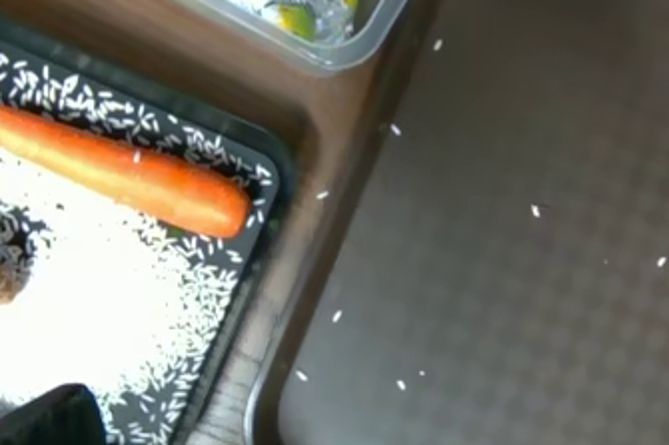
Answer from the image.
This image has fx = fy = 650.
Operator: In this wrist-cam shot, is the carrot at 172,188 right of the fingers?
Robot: No
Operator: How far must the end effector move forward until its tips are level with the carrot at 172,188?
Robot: Something like 7.7 inches.
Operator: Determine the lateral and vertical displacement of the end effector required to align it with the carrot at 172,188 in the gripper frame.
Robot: You'd move 4.3 inches to the left and 2.3 inches down.
